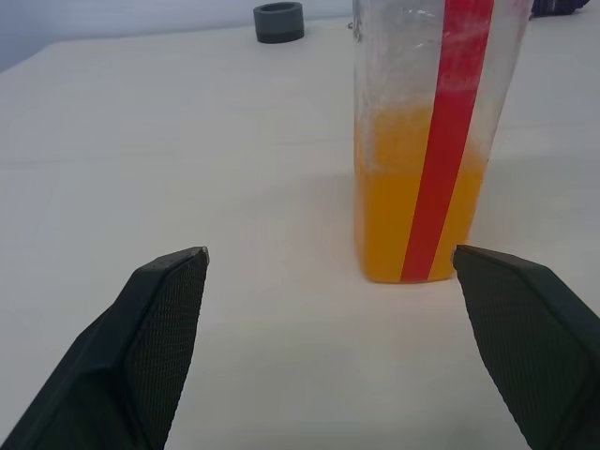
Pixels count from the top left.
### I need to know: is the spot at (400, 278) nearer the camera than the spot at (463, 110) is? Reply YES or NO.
NO

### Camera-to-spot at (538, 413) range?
Maybe 0.07 m.

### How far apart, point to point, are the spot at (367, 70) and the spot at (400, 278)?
The distance is about 0.09 m.

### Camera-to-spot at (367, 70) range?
About 0.11 m.

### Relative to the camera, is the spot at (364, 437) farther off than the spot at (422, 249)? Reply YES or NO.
NO

